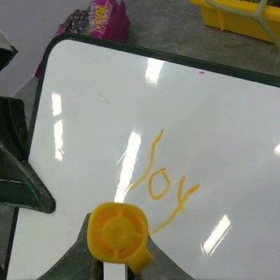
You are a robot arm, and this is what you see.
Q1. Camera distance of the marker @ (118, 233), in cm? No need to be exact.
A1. That's 8 cm.

